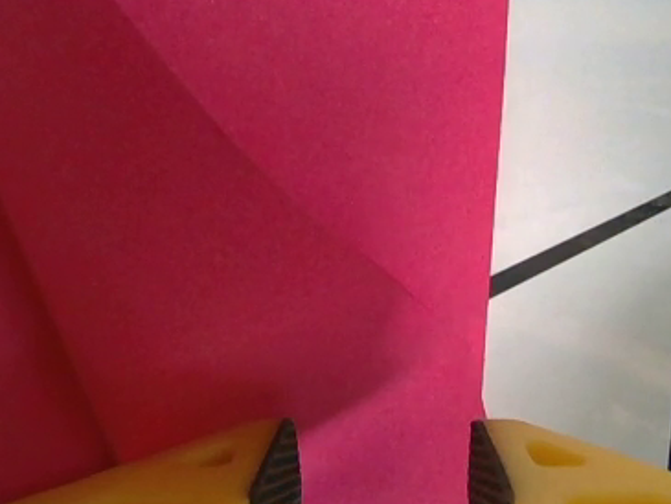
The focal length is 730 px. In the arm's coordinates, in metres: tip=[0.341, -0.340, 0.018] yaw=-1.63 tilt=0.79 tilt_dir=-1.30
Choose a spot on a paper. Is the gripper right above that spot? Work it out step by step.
Paper: pixel (247, 164)
Spot straight below the gripper: (345, 428)
Gap right in the image ≈ -0.013 m
Gap up in the image ≈ 0.039 m
Image right, in the arm's axes = (cos(yaw), sin(yaw)) = (cos(-1.63), sin(-1.63)) = (-0.059, -0.998)
Image up, in the arm's axes = (-sin(yaw), cos(yaw)) = (0.998, -0.059)
Move = gap right · image right + gap up · image up = -0.013 · (-0.059, -0.998) + 0.039 · (0.998, -0.059) = (0.040, 0.011) m
Target = tip + move = (0.341, -0.340) + (0.040, 0.011) = (0.381, -0.329) m
Length of the move = √(0.040² + 0.011²) = 0.041 m
Lined up (within 0.02 m)? 0.041 ≥ 0.02, so no
